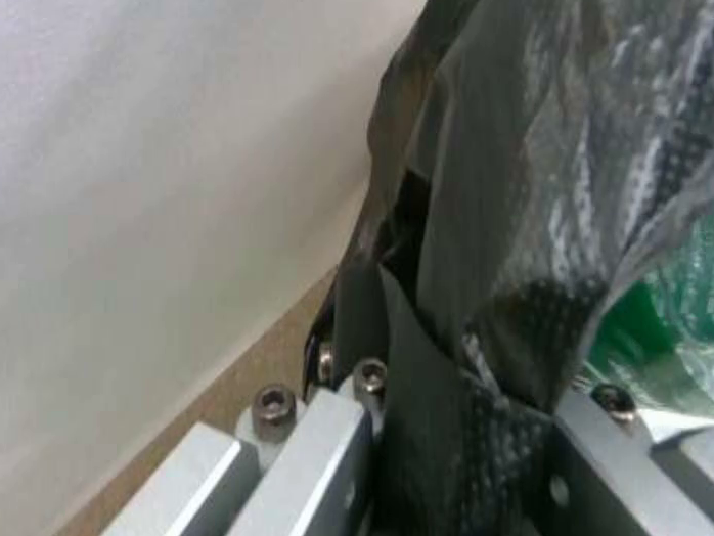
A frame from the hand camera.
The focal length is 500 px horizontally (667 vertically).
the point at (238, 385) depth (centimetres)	39.7
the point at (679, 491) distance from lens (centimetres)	6.9
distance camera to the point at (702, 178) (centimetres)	6.4
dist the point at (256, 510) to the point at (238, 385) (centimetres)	34.0
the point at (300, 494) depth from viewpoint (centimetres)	7.2
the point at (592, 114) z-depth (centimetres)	6.5
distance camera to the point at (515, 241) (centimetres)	6.9
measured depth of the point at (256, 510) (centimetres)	7.0
